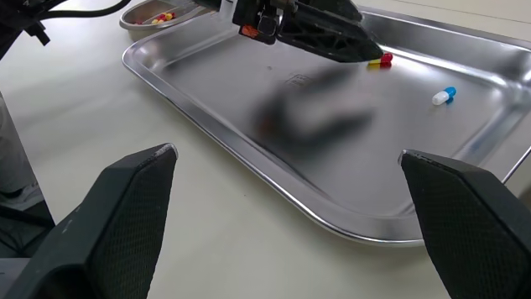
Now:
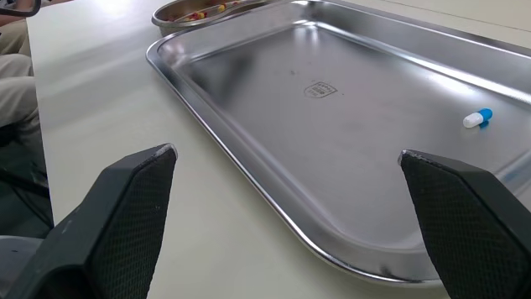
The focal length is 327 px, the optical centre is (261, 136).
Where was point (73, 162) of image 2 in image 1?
[66, 173]
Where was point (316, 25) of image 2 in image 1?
hidden
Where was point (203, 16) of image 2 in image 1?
[171, 17]
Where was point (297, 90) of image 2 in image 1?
[277, 83]
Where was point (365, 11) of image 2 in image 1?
hidden
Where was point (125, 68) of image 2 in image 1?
[100, 75]
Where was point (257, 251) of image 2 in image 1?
[267, 233]
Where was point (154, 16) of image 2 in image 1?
[122, 19]
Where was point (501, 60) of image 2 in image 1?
[456, 43]
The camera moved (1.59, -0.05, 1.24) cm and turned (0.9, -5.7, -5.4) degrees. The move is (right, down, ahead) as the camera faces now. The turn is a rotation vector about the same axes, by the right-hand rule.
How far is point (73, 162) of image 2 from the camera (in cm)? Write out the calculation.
In image 1: (66, 173)
Lens distortion: small
Without the rotation = (66, 173) rotated by (-0.9, 5.7, 5.4) degrees = (105, 160)
Shift in x = 105 − 73 = 32 px
Pixels from centre = 105 − 261 = -156 px
Depth = (focal length × move right − pixels from centre × move ahead) ÷ shift = (327 × 1.59 − (-156) × 1.24) ÷ 32 = (519.93 − (-193.44)) ÷ 32 = 713.37 ÷ 32 = 22.3 cm
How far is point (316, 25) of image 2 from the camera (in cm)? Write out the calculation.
In image 1: hidden, so can't triangulate
Depth ≈ 35.9 cm
